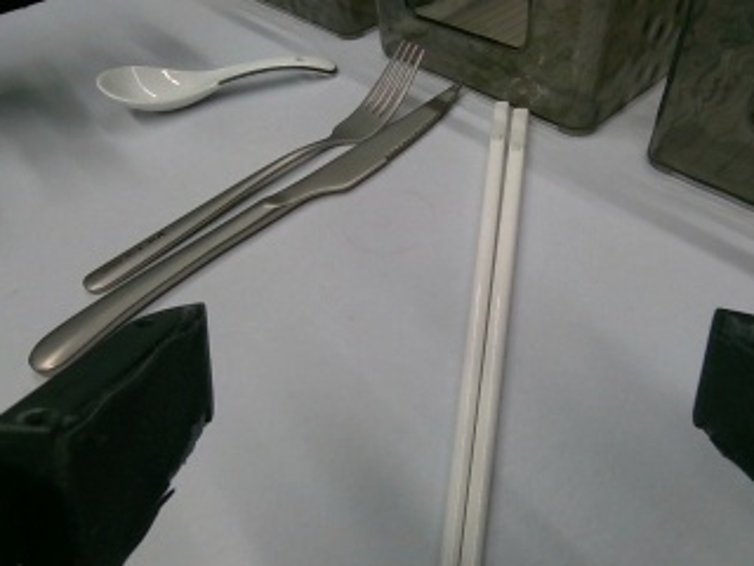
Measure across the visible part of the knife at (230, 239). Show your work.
Physical size ~ 22.0 cm
Opposite edges: (32, 363), (457, 99)
Size in pixels = sqrt((457 - 32)**2 + (363 - 99)**2) = 500 px
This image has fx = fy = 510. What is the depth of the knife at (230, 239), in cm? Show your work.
Distance from the camera = focal length * physical size / size in pixels = 510 * 22.0 / 500 = 22.4 cm
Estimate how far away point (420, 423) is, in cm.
15.2
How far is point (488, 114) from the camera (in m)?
0.257
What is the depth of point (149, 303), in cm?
20.3
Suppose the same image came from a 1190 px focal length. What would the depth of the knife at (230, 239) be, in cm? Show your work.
Distance from the camera = focal length * physical size / size in pixels = 1190 * 22.0 / 500 = 52.4 cm
